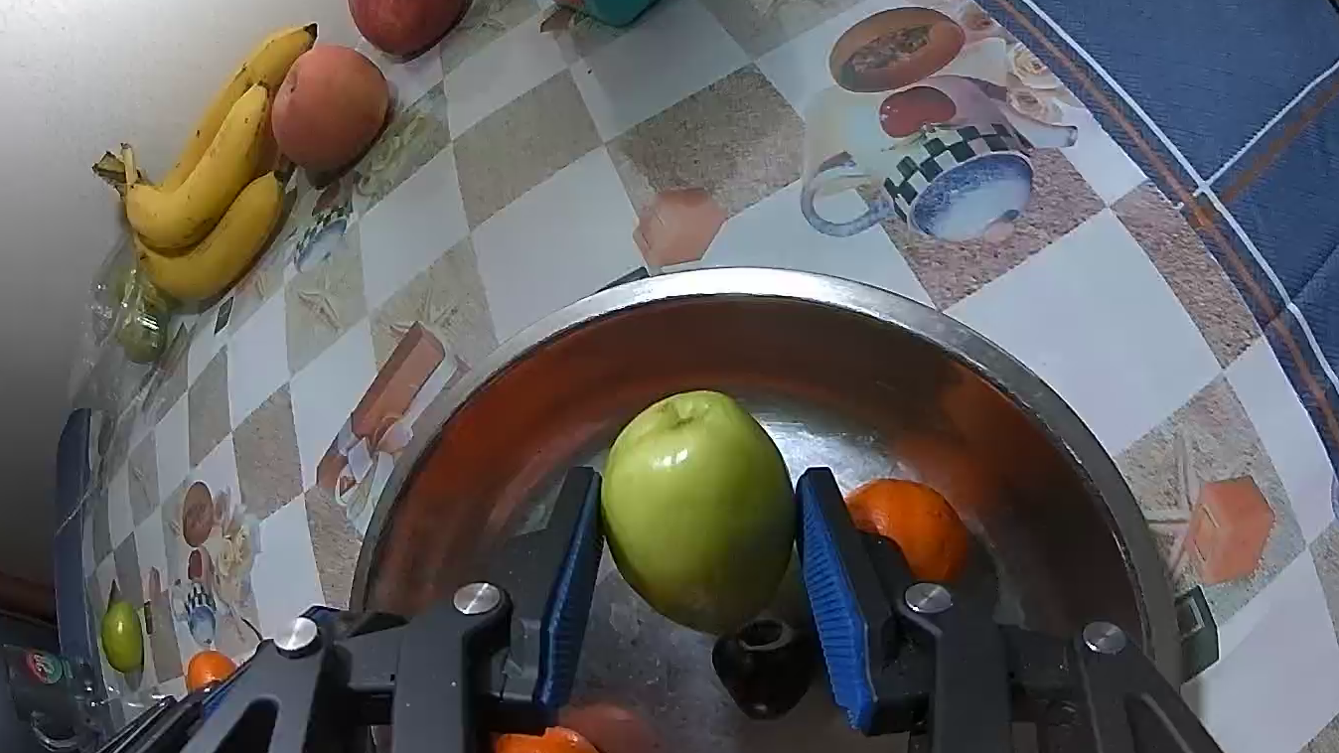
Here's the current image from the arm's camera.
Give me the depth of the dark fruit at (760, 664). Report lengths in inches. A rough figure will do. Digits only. 5
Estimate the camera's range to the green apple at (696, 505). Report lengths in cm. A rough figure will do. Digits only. 10
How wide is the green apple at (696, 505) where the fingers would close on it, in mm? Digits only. 36
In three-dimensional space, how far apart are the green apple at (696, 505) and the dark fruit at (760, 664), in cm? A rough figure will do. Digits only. 6
